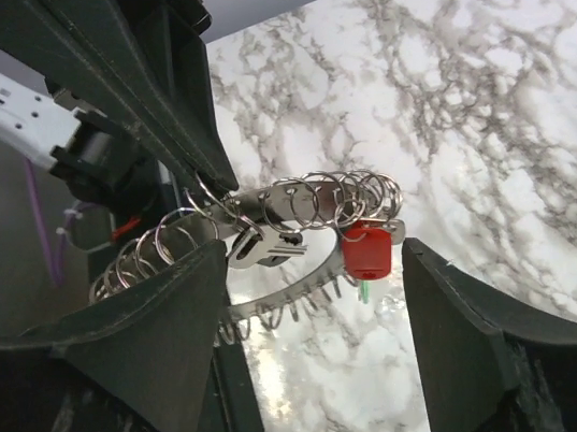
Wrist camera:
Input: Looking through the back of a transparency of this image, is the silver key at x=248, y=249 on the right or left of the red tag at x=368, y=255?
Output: Right.
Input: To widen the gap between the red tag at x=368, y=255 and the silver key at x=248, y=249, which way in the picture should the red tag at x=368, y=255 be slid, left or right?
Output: Right.
